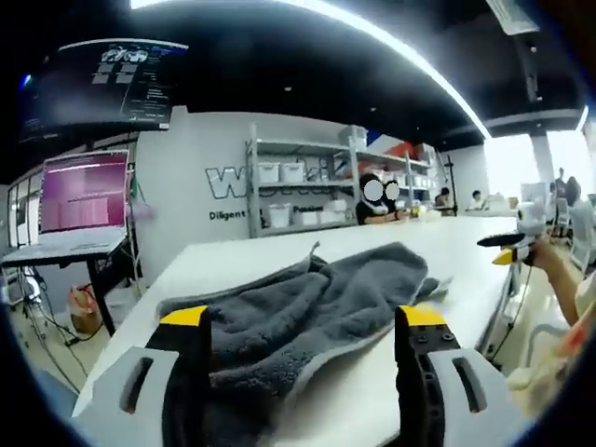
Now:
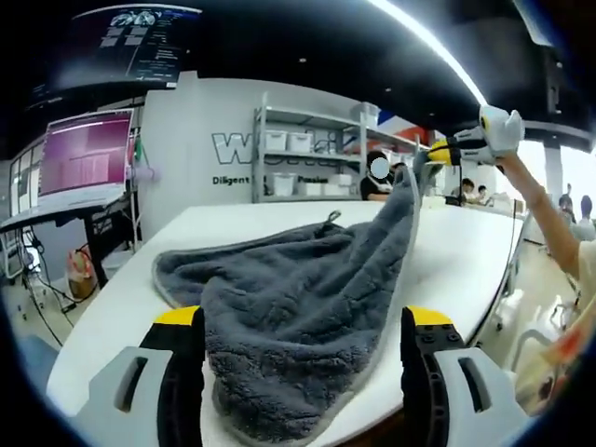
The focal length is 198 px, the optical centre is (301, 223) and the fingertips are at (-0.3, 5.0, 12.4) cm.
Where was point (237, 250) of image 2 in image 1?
[234, 294]
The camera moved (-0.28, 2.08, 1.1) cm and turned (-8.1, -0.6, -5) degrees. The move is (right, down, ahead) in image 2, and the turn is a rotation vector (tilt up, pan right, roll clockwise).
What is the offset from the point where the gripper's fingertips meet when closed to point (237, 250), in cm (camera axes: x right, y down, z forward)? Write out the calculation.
Match in image 1: (234, 294)
Lens distortion: small
Corrected for the turn = (234, 294) rotated by (8.1, 0.6, 5) degrees = (234, 258)
Shift in y = 258 - 250 = 8 px, too small to triangulate
Depth: about 30.6 cm
Right of the camera: about -10.2 cm
Down from the camera: about 4.5 cm
Offset = (right, down, depth) - fingertips = (-10.2, 4.5, 30.6) - (-0.3, 5.0, 12.4) = (-9.9, -0.5, 18.2) cm
Is that point where the fingertips would close? no
